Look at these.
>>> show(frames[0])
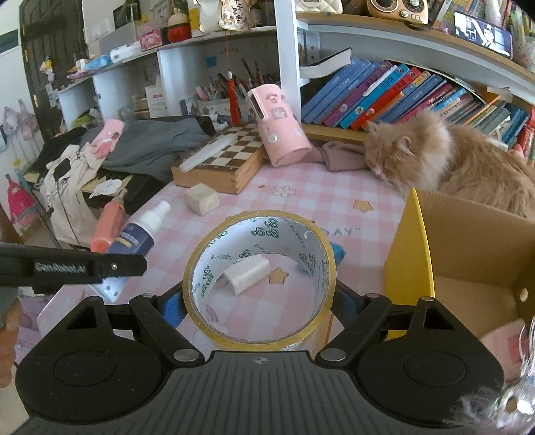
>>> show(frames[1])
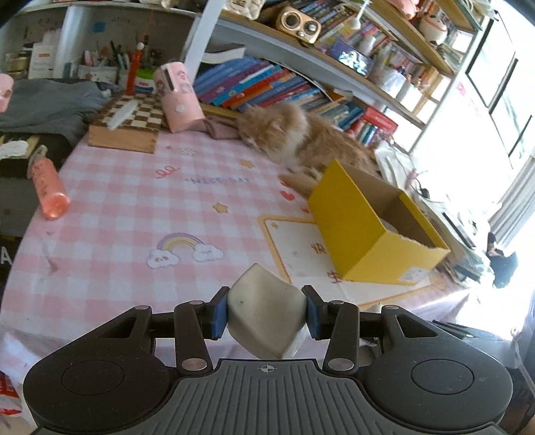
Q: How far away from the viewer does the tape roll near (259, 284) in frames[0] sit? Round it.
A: 29 cm
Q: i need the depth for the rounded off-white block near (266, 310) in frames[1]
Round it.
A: 12 cm
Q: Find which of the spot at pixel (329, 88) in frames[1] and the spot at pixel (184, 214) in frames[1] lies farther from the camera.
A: the spot at pixel (329, 88) in frames[1]
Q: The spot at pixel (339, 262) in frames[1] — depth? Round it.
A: 41 cm
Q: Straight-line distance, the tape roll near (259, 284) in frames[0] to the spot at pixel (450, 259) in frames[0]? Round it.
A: 24 cm
